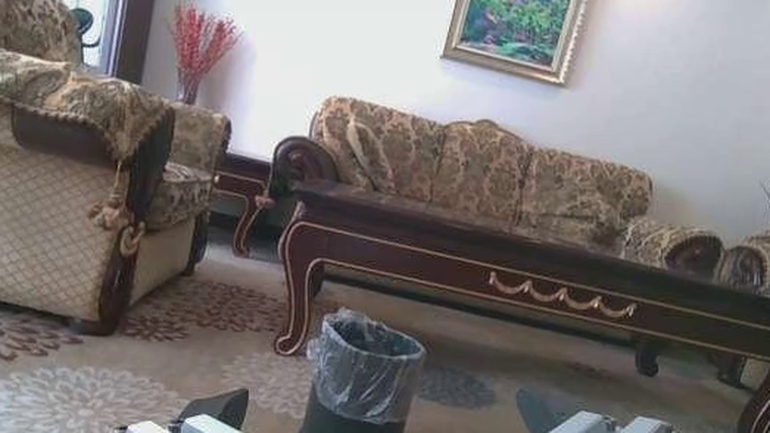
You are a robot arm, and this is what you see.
The physical width of the crinkled liner located at [367, 370] comes out to 0.240 meters.
The scene depth at the crinkled liner located at [367, 370] is 1.128 meters.
